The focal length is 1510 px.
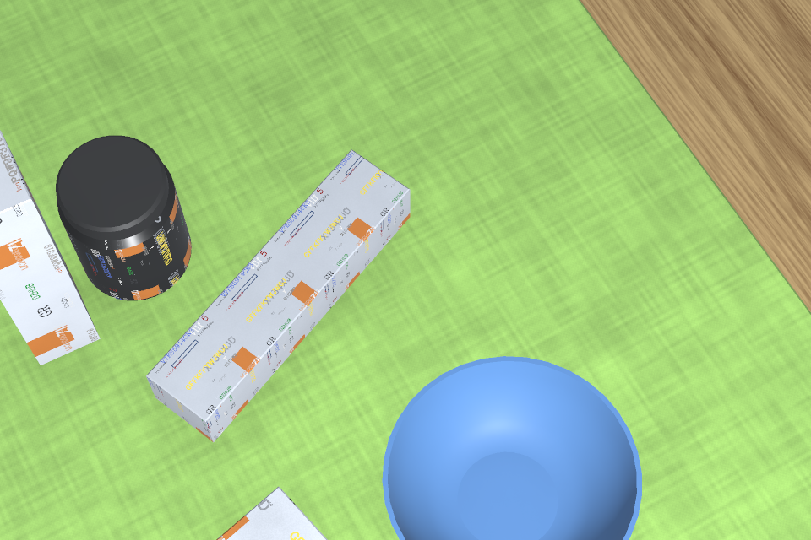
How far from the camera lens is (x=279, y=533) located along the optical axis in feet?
2.832

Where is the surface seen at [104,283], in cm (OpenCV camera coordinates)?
(-18.8, 0.8, 94.4)

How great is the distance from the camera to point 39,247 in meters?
0.829

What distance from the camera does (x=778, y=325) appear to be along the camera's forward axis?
95.9 cm

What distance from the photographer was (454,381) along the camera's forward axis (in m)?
0.897

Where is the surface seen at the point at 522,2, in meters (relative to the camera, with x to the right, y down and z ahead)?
(0.082, -0.188, 1.064)

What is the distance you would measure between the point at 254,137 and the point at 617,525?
358 millimetres

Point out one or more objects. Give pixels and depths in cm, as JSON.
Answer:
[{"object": "jar", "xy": [123, 217], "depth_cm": 88.1}]

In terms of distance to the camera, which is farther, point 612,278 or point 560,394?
point 612,278

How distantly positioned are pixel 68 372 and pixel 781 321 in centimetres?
45.0

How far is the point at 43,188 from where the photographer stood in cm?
100.3

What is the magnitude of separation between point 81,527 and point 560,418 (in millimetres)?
294

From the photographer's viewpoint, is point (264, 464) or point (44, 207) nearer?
point (264, 464)

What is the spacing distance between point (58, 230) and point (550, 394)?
339 mm

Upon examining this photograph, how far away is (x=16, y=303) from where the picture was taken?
86.9cm

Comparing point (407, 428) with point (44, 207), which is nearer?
point (407, 428)

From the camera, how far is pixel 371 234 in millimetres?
945

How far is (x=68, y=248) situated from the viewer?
0.984 metres
